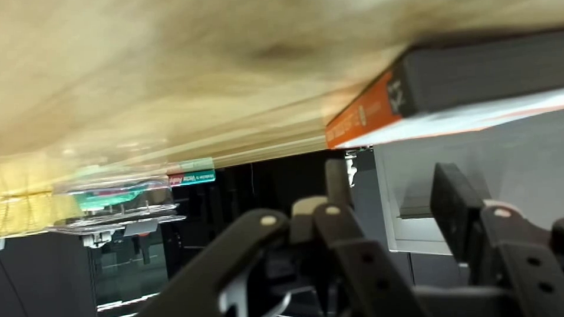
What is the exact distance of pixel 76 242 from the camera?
4.986 meters

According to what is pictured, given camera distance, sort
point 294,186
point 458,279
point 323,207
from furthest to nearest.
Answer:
point 458,279 > point 294,186 > point 323,207

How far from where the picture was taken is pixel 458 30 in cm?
8.8

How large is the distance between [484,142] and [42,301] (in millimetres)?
4986

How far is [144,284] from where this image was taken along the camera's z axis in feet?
17.409

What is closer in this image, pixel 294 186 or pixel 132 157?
pixel 132 157

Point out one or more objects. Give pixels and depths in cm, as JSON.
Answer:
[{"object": "wooden table", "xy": [145, 52], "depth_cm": 7.9}, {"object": "thick book", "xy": [504, 76], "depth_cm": 10.1}]

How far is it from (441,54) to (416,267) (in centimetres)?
683.2

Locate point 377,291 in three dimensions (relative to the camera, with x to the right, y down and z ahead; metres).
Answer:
(0.019, 0.027, 0.086)

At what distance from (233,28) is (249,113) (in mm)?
101

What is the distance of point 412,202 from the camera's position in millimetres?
1464

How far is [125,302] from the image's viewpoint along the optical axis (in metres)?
5.194

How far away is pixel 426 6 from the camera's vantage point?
71 mm

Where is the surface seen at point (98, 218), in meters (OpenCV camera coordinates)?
(-0.274, 0.090, 0.680)

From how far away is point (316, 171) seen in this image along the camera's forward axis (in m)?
1.714

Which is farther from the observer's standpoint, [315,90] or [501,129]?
[501,129]

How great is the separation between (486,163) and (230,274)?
1.302 meters

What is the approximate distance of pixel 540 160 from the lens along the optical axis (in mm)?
1119
